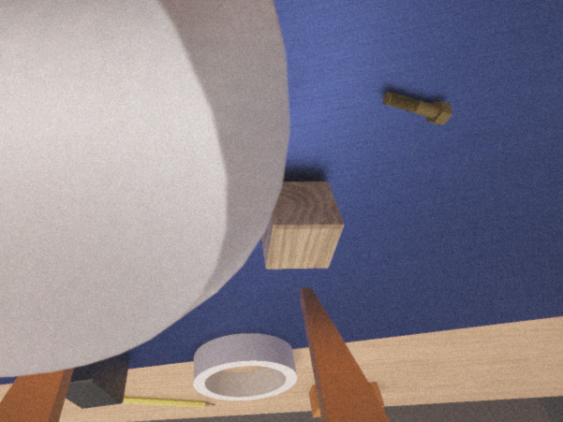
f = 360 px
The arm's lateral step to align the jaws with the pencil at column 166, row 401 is 6.0 centimetres to the left.
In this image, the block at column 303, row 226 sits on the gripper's right.
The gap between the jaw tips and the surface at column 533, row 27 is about 17.2 centimetres.
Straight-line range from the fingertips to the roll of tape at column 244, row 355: 20.2 centimetres.
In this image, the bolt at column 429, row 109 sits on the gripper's right.
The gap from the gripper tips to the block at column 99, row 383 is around 20.7 centimetres.
